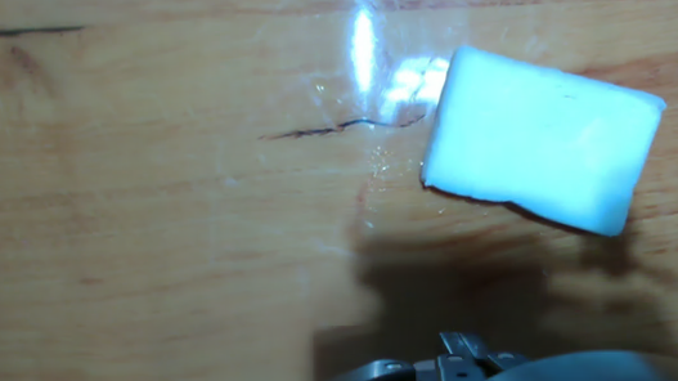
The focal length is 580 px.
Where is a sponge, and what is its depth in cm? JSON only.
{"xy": [543, 133], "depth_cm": 26.2}
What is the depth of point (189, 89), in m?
0.292
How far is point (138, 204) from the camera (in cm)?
30.0
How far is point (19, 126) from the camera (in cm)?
29.7
